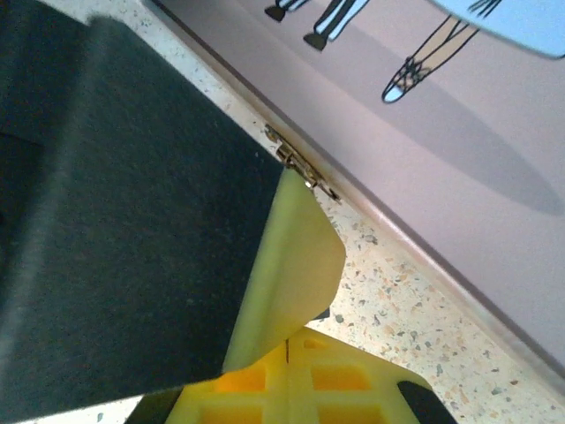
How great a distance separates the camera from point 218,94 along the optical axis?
0.20 meters

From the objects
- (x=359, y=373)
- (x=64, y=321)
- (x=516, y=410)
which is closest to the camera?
(x=64, y=321)

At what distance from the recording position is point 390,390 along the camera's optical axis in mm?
61

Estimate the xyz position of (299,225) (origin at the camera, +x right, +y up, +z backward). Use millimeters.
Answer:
(3, -2, -65)

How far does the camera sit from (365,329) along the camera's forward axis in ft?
0.47

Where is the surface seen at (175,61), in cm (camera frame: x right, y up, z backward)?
(-6.7, 9.5, -21.1)

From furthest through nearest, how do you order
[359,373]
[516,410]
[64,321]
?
[516,410] → [359,373] → [64,321]

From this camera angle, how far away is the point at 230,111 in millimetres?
190

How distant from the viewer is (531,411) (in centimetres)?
12.1

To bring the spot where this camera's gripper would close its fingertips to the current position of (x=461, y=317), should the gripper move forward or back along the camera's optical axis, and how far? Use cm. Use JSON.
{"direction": "forward", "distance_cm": 4.1}

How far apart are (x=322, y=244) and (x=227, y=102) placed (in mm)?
142

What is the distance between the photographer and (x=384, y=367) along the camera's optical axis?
0.07 m

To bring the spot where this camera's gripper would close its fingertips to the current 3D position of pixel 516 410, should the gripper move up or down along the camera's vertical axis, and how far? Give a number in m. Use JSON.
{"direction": "down", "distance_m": 0.035}

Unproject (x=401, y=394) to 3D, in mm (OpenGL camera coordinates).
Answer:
(20, -31, -59)

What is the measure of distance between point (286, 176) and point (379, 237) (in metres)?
0.10

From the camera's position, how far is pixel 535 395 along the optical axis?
0.12 meters

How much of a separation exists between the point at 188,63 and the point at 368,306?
0.17 meters

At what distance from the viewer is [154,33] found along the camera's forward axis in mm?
222

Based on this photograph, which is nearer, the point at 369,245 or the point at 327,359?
the point at 327,359

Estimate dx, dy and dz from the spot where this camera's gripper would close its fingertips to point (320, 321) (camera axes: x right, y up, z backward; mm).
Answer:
(15, -12, -59)

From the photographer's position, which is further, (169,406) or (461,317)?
(461,317)

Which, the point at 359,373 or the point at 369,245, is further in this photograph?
the point at 369,245

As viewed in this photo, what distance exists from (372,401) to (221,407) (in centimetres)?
2.6

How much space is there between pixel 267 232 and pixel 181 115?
0.02 m

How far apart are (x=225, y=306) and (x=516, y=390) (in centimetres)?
12.3

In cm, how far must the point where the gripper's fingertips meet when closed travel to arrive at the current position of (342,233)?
7.3

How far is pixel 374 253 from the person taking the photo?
0.491ft
